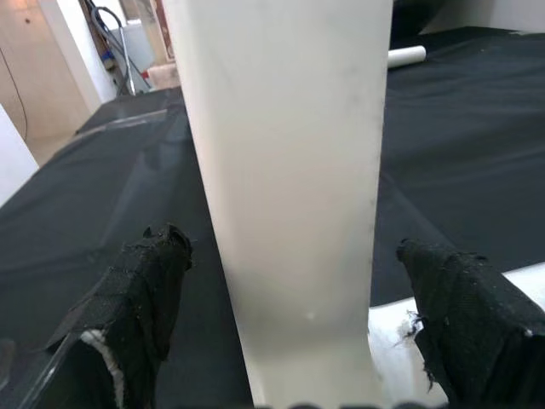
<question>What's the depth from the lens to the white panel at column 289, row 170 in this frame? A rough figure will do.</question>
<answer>around 7 cm</answer>
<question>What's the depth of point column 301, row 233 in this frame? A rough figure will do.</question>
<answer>around 9 cm</answer>
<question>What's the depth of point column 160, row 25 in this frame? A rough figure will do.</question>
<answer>around 86 cm</answer>
